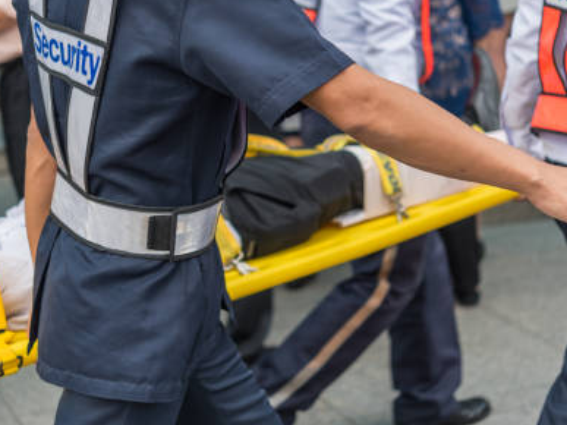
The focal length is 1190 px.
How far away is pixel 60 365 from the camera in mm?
1986

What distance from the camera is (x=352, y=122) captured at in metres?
1.75

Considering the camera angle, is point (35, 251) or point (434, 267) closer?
point (35, 251)

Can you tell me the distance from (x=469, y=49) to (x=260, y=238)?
1.45 m

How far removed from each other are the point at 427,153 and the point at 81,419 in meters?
0.72

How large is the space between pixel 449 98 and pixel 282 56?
226 centimetres

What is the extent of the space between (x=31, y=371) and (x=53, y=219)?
2.24 meters

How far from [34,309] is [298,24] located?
0.77m

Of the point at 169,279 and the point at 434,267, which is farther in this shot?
the point at 434,267

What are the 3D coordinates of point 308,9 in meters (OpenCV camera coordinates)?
(0.07, -0.61, 3.54)

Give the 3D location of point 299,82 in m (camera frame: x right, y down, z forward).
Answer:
(0.02, -0.18, 1.69)

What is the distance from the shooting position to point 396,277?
11.1ft

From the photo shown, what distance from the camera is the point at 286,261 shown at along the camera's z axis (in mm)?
2818

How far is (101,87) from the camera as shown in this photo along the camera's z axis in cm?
180

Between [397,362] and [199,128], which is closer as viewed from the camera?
[199,128]

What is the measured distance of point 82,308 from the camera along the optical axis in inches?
76.4

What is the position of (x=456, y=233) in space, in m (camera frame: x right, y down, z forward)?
(0.68, 0.08, 4.68)

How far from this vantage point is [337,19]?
3468 millimetres

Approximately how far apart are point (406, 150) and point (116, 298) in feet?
1.73

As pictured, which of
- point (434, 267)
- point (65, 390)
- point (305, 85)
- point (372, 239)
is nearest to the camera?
point (305, 85)

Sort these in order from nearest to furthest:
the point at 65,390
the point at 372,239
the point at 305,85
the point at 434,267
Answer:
the point at 305,85
the point at 65,390
the point at 372,239
the point at 434,267

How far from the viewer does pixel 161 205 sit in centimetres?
191

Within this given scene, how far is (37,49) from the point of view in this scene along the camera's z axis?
1.96m
